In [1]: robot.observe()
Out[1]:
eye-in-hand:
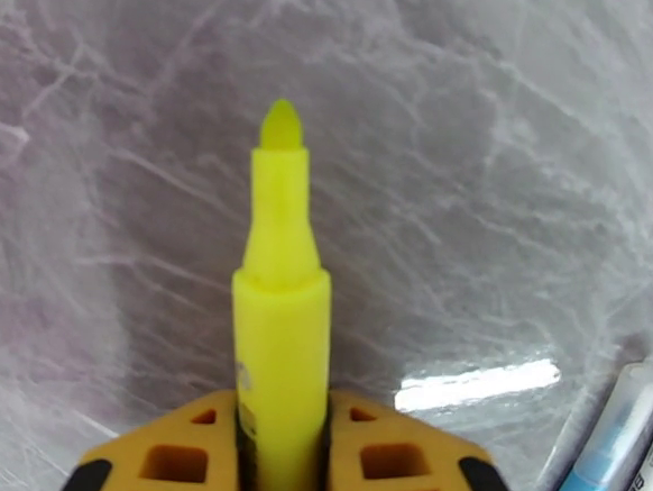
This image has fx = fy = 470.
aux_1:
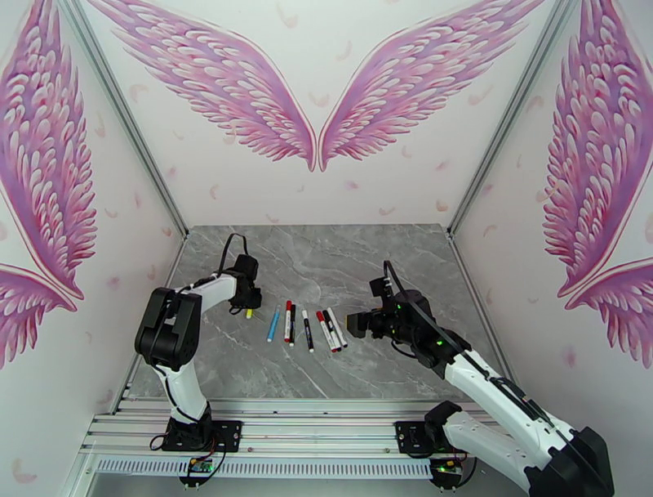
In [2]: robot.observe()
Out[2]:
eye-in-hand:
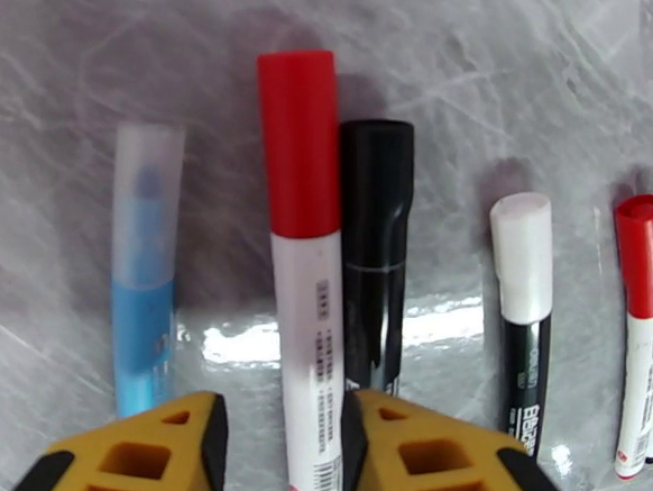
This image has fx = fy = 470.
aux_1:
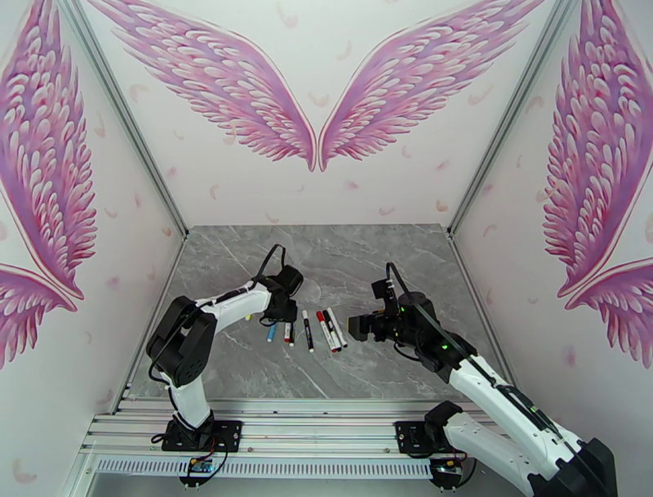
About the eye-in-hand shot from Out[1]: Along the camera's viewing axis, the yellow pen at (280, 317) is 64 mm out.
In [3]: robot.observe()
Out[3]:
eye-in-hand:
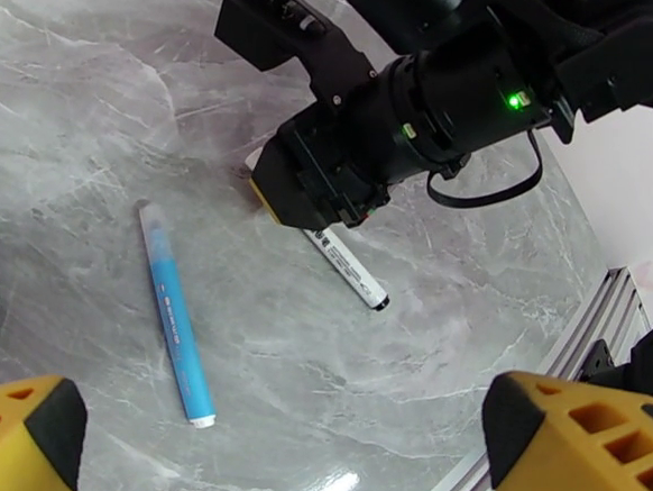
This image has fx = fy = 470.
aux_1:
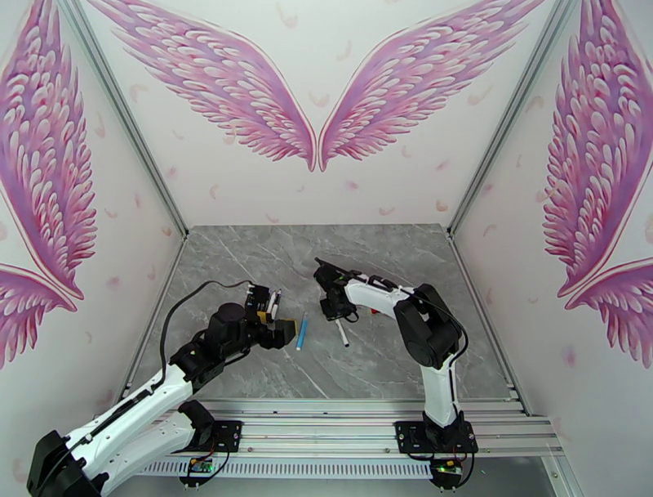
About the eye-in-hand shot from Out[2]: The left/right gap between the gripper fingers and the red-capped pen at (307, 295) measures 2 mm right.
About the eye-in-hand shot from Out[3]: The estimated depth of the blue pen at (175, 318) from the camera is 249 mm.
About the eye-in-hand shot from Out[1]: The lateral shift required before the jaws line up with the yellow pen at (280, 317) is 3 mm left.
